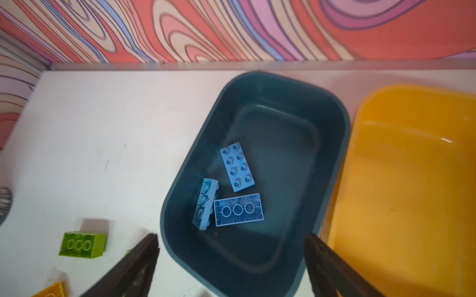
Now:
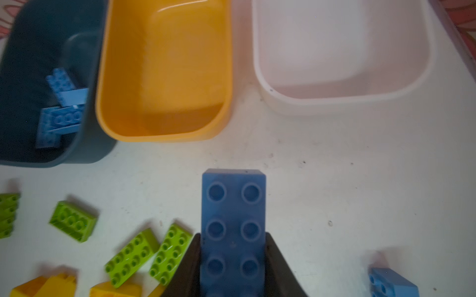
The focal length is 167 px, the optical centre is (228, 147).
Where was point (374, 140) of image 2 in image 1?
out of view
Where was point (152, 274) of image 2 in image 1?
out of view
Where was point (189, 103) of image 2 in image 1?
[393, 266]
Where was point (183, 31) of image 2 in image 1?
[397, 160]
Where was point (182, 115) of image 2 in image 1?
[379, 278]
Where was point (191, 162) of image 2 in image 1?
out of view
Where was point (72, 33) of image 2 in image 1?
[253, 102]
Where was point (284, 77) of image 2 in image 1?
out of view
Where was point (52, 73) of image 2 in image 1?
[222, 139]
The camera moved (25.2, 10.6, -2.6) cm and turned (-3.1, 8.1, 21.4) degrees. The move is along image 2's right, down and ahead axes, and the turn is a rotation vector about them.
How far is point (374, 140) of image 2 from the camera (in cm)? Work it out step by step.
In image 1: out of view, so can't triangulate
Estimated depth ≈ 20.5 cm
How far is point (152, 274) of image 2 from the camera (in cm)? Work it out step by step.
In image 1: out of view, so can't triangulate
Estimated depth ≈ 20.9 cm
